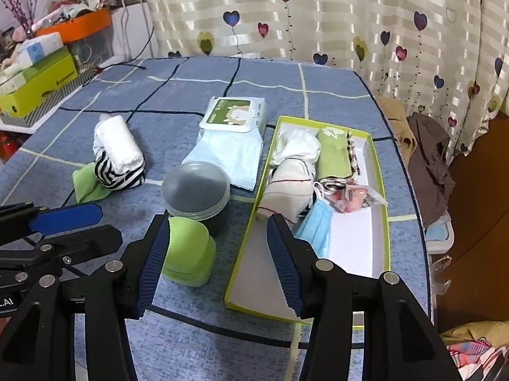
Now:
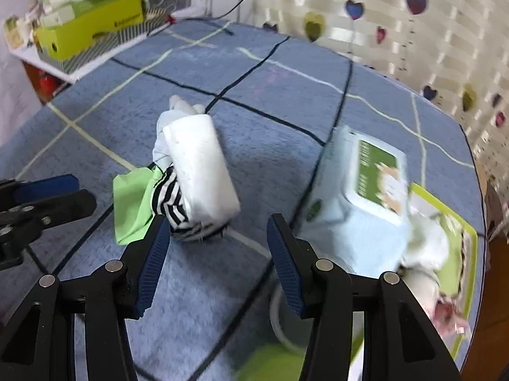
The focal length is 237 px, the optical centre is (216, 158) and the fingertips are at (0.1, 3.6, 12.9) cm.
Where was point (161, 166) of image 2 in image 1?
[99, 155]
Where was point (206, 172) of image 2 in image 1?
[122, 144]
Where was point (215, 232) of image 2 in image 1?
[134, 180]
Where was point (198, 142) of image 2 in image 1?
[115, 130]
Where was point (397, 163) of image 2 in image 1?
[250, 103]
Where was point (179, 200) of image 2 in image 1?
[111, 168]
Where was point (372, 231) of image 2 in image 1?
[226, 141]
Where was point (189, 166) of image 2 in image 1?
[111, 144]
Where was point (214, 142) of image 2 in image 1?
[124, 128]
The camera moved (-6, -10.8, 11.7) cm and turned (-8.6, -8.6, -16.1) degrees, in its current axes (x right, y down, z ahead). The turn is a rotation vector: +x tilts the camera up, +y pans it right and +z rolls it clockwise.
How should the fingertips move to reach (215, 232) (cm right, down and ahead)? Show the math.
In image 1: (134, 180)
Lens distortion: small
With the camera's turn undone = (134, 180) rotated by (8.6, 8.6, 16.1) degrees = (174, 127)
Shift in y = 127 − 232 = -105 px
Pixels from centre = 127 − 158 = -31 px
Depth = (focal length × move down − pixels from centre × move ahead) ÷ shift = (237 × (-10.8) − (-31) × 11.7) ÷ (-105) = (-2559.6 − (-362.7)) ÷ (-105) = -2196.9 ÷ (-105) = 20.9 cm
Right of the camera = (x − centre x) × depth ÷ focal length = (215 − 216) × 20.9 ÷ 237 = -0.1 cm
Down from the camera = (y − centre y) × depth ÷ focal length = (232 − 158) × 20.9 ÷ 237 = 6.5 cm
From the fingertips = (right, down, depth) − fingertips = (-0.1, 6.5, 20.9) − (0.1, 3.6, 12.9) = (-0.2, 2.9, 8.0) cm
Between the fingers? no
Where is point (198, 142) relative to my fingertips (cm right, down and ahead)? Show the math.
In image 1: (115, 130)
Lens distortion: too large to triangulate
Estimated depth ≈ 20.8 cm
Right of the camera = (x − centre x) × depth ÷ focal length = (198 − 216) × 20.8 ÷ 237 = -1.6 cm
Down from the camera = (y − centre y) × depth ÷ focal length = (142 − 158) × 20.8 ÷ 237 = -1.4 cm
From the fingertips = (right, down, depth) − fingertips = (-1.6, -1.4, 20.8) − (0.1, 3.6, 12.9) = (-1.7, -5.0, 7.9) cm
Between the fingers? no
